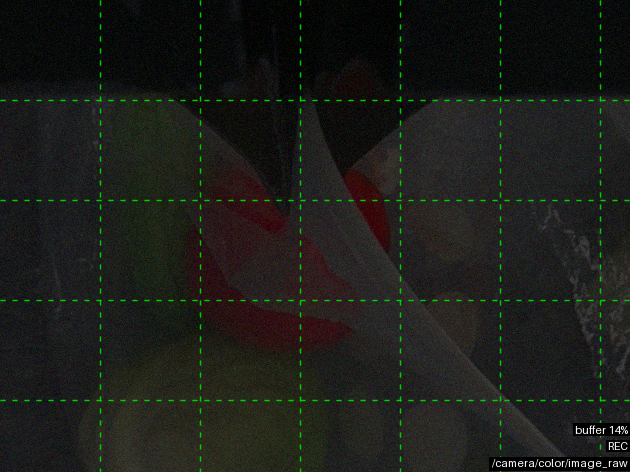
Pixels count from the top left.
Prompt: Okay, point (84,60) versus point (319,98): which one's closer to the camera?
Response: In this photo, of point (84,60) and point (319,98), the one closer to the camera is point (84,60).

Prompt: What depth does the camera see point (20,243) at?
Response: Measured from the camera, point (20,243) is 281 mm away.

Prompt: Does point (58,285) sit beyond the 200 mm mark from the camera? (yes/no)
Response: Yes

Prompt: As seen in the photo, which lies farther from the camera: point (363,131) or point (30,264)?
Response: Ranking point (363,131) and point (30,264) by depth, the farther comes out as point (30,264).

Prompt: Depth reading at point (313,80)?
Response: The distance between the lens and point (313,80) is 72 mm.

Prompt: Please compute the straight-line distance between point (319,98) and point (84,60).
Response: The Euclidean distance from point (319,98) to point (84,60) measures 51 mm.

